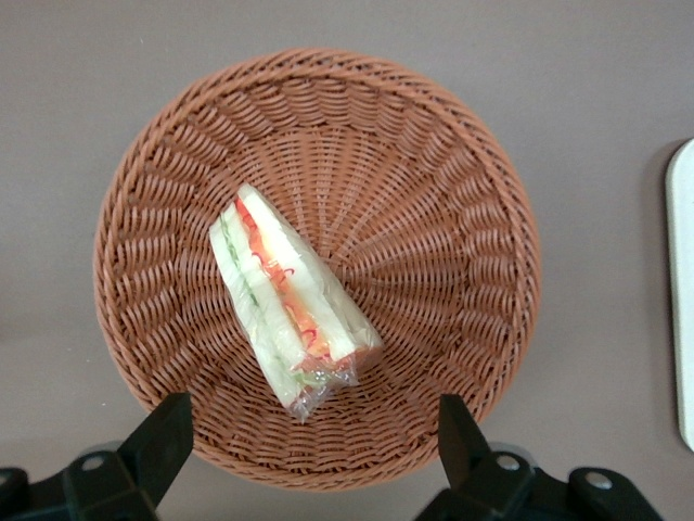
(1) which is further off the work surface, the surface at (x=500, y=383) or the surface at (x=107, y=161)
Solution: Of the surface at (x=500, y=383) and the surface at (x=107, y=161), the surface at (x=500, y=383) is higher.
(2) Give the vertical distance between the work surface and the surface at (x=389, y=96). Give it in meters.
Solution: Relative to the work surface, the height of the surface at (x=389, y=96) is 0.050 m.
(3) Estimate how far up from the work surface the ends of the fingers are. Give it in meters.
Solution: The fingertips are 0.170 m off the work surface.
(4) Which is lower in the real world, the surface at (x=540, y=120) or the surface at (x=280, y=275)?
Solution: The one that's lower is the surface at (x=540, y=120).
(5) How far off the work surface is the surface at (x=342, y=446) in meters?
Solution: Measured up from the work surface, the surface at (x=342, y=446) is at 0.032 m.
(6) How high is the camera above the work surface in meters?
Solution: The lens's height over the work surface is 0.325 m.
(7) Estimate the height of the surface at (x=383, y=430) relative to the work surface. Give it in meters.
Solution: Measured up from the work surface, the surface at (x=383, y=430) is at 0.028 m.
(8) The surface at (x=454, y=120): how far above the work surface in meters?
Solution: Relative to the work surface, the height of the surface at (x=454, y=120) is 0.059 m.
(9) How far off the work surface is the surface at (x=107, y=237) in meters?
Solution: Relative to the work surface, the height of the surface at (x=107, y=237) is 0.053 m.
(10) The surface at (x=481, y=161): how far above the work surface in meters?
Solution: Measured up from the work surface, the surface at (x=481, y=161) is at 0.055 m.
